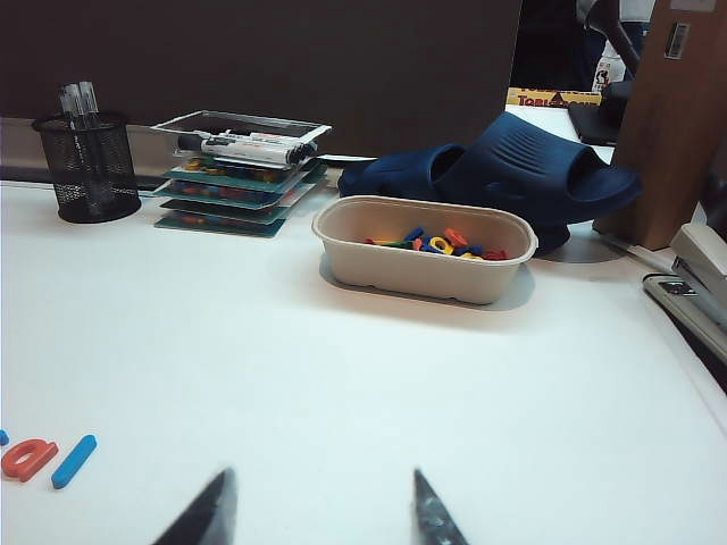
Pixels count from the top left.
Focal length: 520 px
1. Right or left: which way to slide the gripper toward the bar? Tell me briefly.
Should be left.
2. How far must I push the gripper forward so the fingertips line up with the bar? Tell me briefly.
Estimated 11.7 cm.
